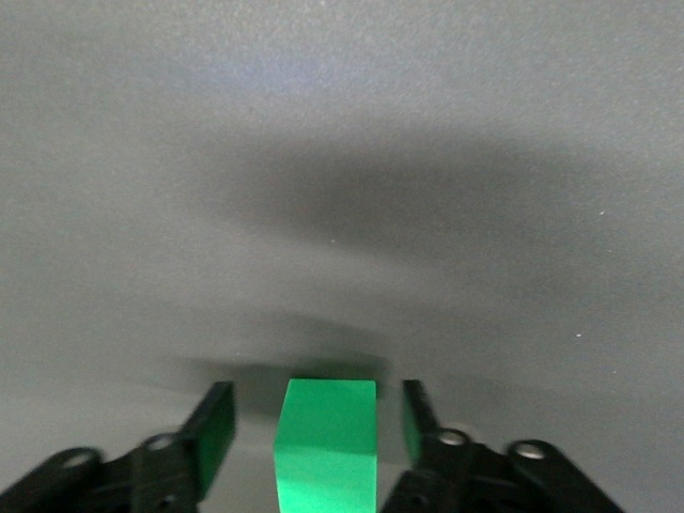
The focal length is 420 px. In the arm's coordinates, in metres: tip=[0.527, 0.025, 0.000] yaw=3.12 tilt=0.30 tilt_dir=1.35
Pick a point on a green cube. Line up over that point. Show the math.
Green cube: at (328, 444)
Where the gripper would land: (319, 417)
Error right in the picture ≈ 0.007 m
Error up in the picture ≈ 0.014 m, ignoring height (the point only appears below the landing spot because of the viewpoint)
Picture right, in the arm's axes = (cos(yaw), sin(yaw)) = (cos(3.12), sin(3.12)) = (-1.000, 0.022)
Picture up, in the arm's axes = (-sin(yaw), cos(yaw)) = (-0.022, -1.000)
Move = error right × picture right + error up × picture up = 0.007 × (-1.000, 0.022) + 0.014 × (-0.022, -1.000) = (-0.007, -0.014) m
Goal = tip + move = (0.527, 0.025) + (-0.007, -0.014) = (0.520, 0.011) m
Distance to move = √((-0.007)² + (-0.014)²) = 0.016 m
Lined up before the move (within 0.02 m)? 0.016 < 0.02, so yes
